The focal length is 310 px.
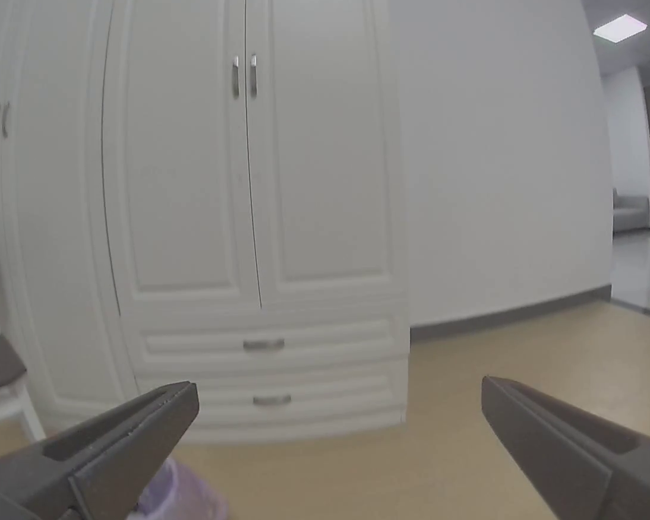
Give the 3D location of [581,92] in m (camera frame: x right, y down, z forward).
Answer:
(1.560, -0.978, 1.338)

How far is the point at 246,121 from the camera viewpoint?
704mm

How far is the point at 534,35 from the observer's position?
1.25m

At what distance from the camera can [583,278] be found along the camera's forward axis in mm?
1549

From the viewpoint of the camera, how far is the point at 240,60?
2.200 ft

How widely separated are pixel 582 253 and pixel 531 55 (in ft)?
3.93

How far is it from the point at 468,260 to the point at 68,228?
1.60 meters

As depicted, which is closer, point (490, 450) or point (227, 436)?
point (490, 450)

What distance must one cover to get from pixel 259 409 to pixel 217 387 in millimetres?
137

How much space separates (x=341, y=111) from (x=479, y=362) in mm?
1141

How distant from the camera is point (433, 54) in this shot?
48.28 inches

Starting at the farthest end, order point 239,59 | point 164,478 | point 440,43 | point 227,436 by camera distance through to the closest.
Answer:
point 440,43, point 227,436, point 239,59, point 164,478

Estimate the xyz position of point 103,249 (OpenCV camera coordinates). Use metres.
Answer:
(-0.593, -0.019, 0.720)

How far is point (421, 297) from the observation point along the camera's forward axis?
1.44 metres

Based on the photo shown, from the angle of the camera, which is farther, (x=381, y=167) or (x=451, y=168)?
(x=451, y=168)

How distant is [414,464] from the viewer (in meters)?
0.74

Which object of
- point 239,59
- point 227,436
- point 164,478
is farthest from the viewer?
point 227,436

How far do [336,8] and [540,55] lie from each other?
1.42m

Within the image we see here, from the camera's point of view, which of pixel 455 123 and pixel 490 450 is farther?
pixel 455 123

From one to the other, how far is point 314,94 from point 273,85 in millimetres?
105

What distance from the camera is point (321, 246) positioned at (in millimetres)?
779

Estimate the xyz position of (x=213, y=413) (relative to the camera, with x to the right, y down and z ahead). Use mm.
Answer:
(-328, 456, 838)

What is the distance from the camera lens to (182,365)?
0.80 metres
